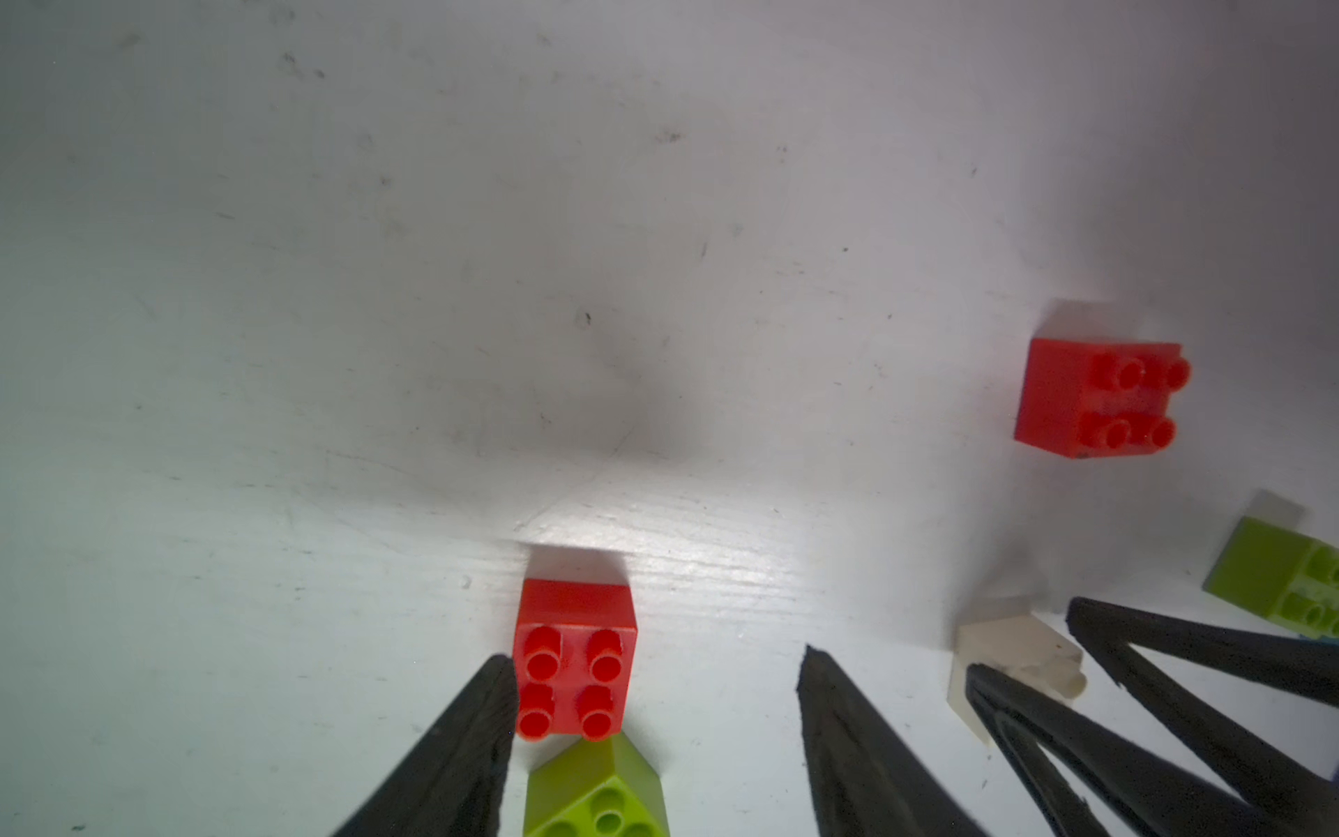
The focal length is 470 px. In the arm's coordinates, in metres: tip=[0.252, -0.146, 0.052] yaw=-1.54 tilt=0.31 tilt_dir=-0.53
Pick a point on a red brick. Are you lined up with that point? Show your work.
Red brick: pixel (577, 657)
Where the gripper would land: (635, 557)
Offset right in the picture ≈ -0.019 m
Offset up in the picture ≈ -0.016 m
Picture right, in the arm's axes = (cos(yaw), sin(yaw)) = (cos(-1.54), sin(-1.54)) = (0.031, -1.000)
Picture up, in the arm's axes = (-sin(yaw), cos(yaw)) = (1.000, 0.031)
Move = offset right × picture right + offset up × picture up = -0.019 × (0.031, -1.000) + (-0.016) × (1.000, 0.031) = (-0.017, 0.019) m
New position = tip + move = (0.252, -0.146) + (-0.017, 0.019) = (0.235, -0.127) m
Distance to move = √((-0.017)² + 0.019²) = 0.025 m
Lined up (within 0.02 m)? 0.025 ≥ 0.02, so no
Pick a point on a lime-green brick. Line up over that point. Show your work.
Lime-green brick: pixel (598, 793)
Where the gripper would land: (635, 557)
Offset right in the picture ≈ -0.014 m
Offset up in the picture ≈ -0.061 m
Picture right, in the arm's axes = (cos(yaw), sin(yaw)) = (cos(-1.54), sin(-1.54)) = (0.031, -1.000)
Picture up, in the arm's axes = (-sin(yaw), cos(yaw)) = (1.000, 0.031)
Move = offset right × picture right + offset up × picture up = -0.014 × (0.031, -1.000) + (-0.061) × (1.000, 0.031) = (-0.061, 0.012) m
New position = tip + move = (0.252, -0.146) + (-0.061, 0.012) = (0.191, -0.134) m
Distance to move = √((-0.061)² + 0.012²) = 0.062 m
Lined up already (within 0.02 m)? 0.062 ≥ 0.02, so no
